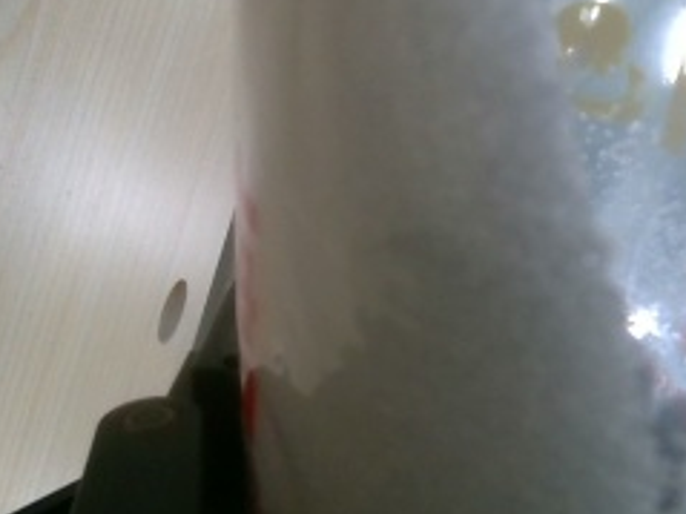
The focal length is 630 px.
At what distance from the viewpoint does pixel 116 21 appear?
283 millimetres

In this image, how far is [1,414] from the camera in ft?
0.920

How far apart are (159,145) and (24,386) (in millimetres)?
157

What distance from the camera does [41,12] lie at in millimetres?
227

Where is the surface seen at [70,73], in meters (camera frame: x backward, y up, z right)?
(-0.258, 0.076, -0.112)

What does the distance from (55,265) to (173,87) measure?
0.444 feet

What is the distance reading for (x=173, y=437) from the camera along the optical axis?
69 mm

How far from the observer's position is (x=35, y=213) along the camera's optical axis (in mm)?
262

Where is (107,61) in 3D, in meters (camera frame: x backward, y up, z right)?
(-0.285, 0.089, -0.107)

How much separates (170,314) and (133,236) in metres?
0.137

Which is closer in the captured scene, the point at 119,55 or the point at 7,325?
the point at 7,325

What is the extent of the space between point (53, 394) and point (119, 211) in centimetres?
10.4

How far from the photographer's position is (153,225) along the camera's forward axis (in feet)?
1.336

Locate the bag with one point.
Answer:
[454,302]

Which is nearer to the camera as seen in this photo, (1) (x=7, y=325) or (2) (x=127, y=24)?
(1) (x=7, y=325)

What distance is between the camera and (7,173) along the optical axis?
235 millimetres

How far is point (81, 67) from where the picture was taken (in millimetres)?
265
